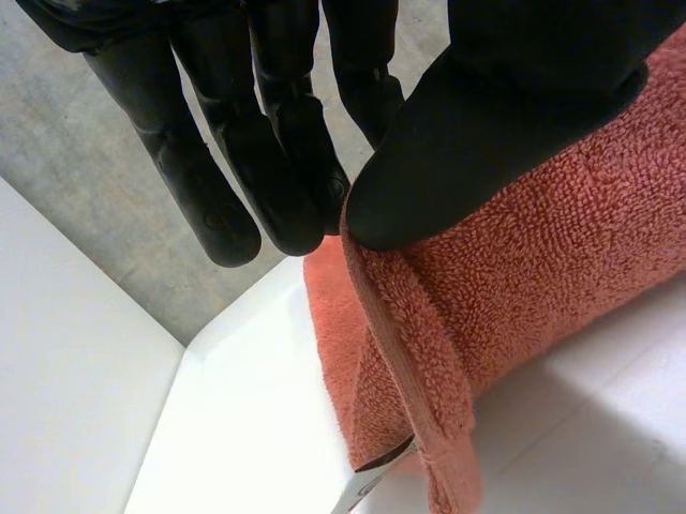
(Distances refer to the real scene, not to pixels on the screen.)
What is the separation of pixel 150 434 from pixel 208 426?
0.410 feet

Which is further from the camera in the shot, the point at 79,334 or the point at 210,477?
the point at 79,334

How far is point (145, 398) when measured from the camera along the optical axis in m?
0.483

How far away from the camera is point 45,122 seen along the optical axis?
56.8cm

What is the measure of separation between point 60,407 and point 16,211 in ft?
1.007

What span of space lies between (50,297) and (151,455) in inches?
8.81

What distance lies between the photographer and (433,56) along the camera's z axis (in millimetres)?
647

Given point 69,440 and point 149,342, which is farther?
point 149,342

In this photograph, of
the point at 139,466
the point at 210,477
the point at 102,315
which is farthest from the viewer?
the point at 102,315

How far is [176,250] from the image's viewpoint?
0.640 meters

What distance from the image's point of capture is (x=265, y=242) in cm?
66.2

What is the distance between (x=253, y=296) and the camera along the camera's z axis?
0.613 meters

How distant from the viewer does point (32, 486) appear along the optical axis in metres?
0.307

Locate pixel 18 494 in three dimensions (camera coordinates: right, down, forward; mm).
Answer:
(-230, 165, 295)

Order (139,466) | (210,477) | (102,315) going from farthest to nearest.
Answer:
1. (102,315)
2. (139,466)
3. (210,477)

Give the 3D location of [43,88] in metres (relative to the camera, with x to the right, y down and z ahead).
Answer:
(-0.402, -0.231, 0.558)

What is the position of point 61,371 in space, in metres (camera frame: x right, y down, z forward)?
(-0.277, 0.109, 0.409)

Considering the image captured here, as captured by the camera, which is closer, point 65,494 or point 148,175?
point 65,494

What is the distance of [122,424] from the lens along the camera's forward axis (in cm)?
42.4

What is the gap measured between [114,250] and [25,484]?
1.256ft

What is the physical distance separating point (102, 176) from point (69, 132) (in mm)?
70

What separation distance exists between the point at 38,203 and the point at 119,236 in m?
0.113

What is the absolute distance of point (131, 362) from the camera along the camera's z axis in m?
0.513
